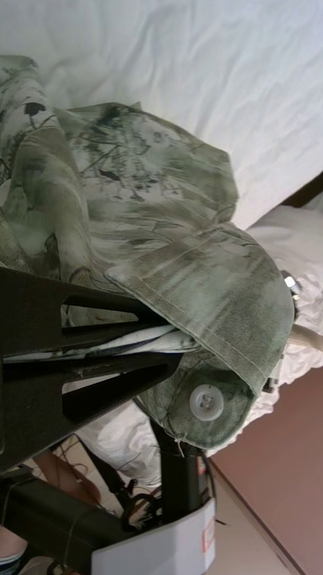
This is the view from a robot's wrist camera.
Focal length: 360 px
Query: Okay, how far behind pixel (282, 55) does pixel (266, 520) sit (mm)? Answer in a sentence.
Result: With pixel (282, 55) set to zero depth, pixel (266, 520) sits at 2271 millimeters.
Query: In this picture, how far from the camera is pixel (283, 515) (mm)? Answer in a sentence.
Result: From where the picture was taken, pixel (283, 515) is about 2853 millimeters away.
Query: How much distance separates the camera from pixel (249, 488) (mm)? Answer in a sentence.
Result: The camera is separated from pixel (249, 488) by 3031 millimeters.
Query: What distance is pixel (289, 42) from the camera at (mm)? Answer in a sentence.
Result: In camera coordinates, pixel (289, 42) has a depth of 624 millimeters.
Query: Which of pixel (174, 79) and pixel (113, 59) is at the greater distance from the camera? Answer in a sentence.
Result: In this photo, of pixel (174, 79) and pixel (113, 59), the more distant one is pixel (174, 79).
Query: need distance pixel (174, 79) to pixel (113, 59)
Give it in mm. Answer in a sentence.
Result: The actual distance between pixel (174, 79) and pixel (113, 59) is close to 105 millimeters.
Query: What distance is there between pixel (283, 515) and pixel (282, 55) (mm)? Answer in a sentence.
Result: Pixel (283, 515) and pixel (282, 55) are 3286 millimeters apart.
